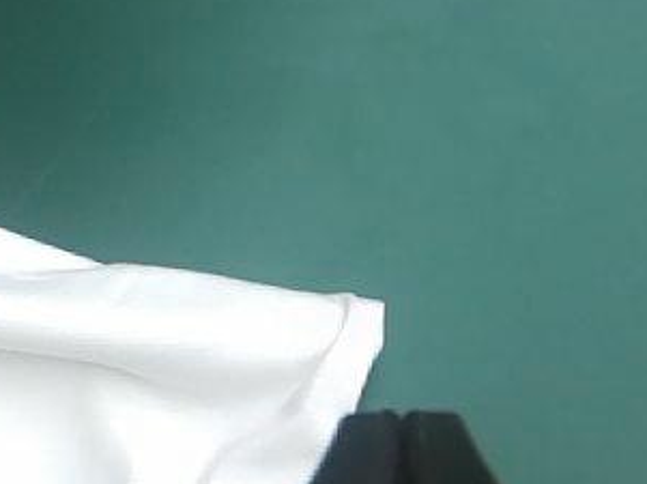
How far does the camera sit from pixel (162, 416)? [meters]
Looks like 0.336 m.

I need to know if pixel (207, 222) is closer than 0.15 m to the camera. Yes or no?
no

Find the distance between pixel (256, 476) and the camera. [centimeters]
I'd estimate 32.9 cm.

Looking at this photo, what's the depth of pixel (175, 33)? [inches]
Its depth is about 14.8 in.

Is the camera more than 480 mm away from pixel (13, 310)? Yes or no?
no

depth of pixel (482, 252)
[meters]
Looks like 0.356 m.

